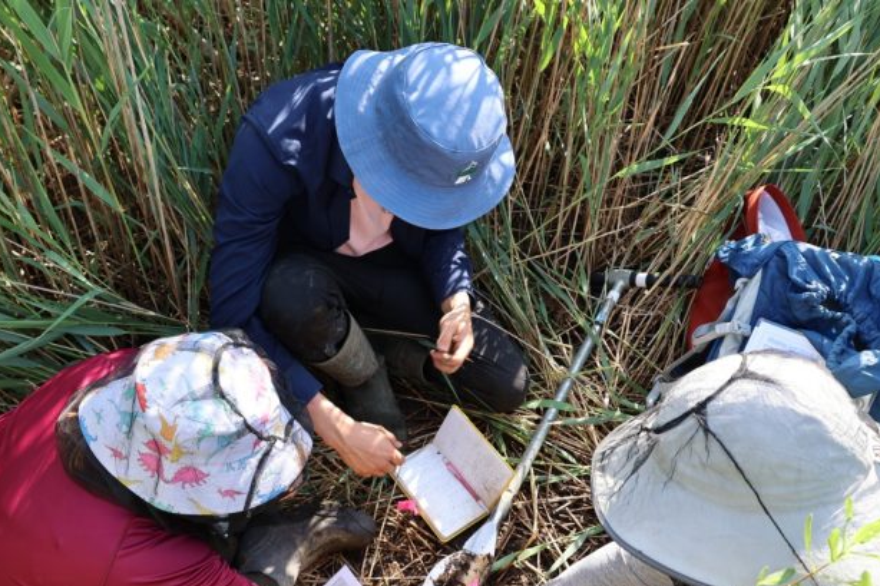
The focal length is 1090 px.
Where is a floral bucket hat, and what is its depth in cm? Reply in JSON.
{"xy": [198, 427], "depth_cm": 126.2}
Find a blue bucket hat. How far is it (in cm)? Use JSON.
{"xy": [424, 132], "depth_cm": 146.8}
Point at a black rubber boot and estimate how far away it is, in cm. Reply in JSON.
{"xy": [298, 543], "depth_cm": 177.9}
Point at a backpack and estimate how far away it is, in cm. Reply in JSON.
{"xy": [809, 308], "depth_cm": 160.7}
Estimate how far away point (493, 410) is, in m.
1.97
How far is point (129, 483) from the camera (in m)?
1.30
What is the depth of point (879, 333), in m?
1.63
